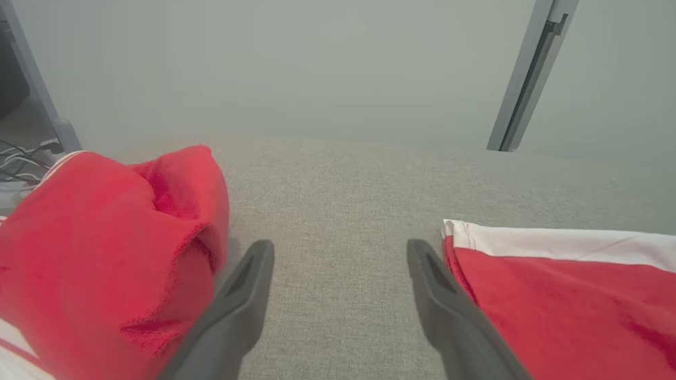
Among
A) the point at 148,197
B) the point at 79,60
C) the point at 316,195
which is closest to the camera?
the point at 148,197

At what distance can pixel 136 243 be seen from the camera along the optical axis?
0.164 metres

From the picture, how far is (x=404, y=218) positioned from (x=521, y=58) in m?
0.522

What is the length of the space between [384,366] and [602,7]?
716 mm

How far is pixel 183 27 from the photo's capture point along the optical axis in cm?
65.1

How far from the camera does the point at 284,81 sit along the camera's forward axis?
0.690 m

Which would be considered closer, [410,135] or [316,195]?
[316,195]

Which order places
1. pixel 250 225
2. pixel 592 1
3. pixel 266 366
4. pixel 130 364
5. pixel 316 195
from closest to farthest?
pixel 130 364 < pixel 266 366 < pixel 250 225 < pixel 316 195 < pixel 592 1

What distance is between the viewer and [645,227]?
290mm

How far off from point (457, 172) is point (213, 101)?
1.818 ft

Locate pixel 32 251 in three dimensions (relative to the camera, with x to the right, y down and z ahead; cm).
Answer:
(-18.5, 3.7, 19.7)

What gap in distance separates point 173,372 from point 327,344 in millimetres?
142

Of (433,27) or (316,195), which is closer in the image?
(316,195)

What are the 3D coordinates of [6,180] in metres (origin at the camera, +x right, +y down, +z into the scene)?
(-0.967, -0.029, 0.965)

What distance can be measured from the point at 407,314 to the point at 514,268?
0.284 feet

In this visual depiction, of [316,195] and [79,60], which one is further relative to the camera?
[79,60]

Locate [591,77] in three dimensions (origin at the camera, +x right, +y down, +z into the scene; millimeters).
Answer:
(483, -216, 636)

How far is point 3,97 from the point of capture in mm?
1409

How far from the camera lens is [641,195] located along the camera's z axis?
0.342 m

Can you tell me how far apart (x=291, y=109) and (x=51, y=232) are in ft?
1.820

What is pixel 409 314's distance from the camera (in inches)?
8.06

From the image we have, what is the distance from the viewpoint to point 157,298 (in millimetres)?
151

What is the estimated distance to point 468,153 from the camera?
1.399 feet
